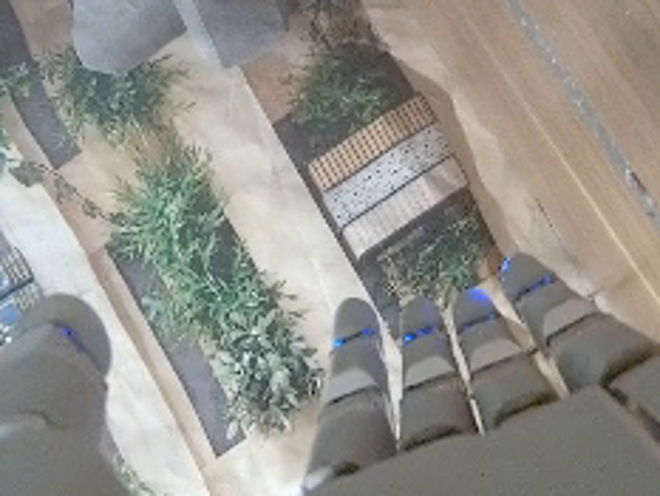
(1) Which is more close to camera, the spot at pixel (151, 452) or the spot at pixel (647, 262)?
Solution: spot at pixel (647, 262)
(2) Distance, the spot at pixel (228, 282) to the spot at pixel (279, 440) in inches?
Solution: 5.4
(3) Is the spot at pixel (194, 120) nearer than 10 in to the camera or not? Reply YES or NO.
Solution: NO.
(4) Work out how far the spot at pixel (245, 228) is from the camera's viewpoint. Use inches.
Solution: 22.9
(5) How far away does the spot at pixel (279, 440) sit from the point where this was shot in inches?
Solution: 22.4
